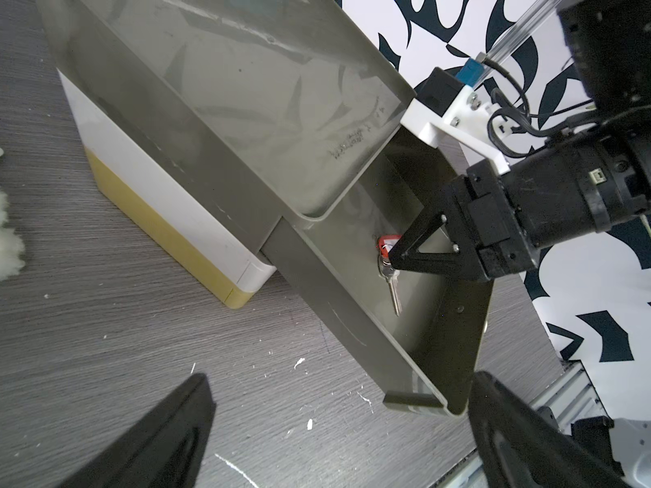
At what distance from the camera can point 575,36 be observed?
0.414 ft

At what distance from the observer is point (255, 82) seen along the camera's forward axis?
0.172 metres

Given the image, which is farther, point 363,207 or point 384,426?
point 384,426

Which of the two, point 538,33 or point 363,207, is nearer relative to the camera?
point 363,207

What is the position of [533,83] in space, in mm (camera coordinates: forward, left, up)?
(658, -527, 381)

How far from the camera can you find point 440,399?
164 millimetres

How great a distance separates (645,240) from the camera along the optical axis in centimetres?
51.4

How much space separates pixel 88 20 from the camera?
0.136 metres

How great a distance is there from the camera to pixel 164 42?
15.1 centimetres

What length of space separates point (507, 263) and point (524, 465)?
0.117 metres

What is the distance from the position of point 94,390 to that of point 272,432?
0.163m

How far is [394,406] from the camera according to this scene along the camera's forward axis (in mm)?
197

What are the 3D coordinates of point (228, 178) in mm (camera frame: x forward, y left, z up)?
(154, 54, 35)

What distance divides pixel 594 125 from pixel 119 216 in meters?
0.402

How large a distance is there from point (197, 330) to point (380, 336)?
0.212 metres

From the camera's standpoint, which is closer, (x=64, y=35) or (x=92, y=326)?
(x=64, y=35)

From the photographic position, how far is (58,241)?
265 mm
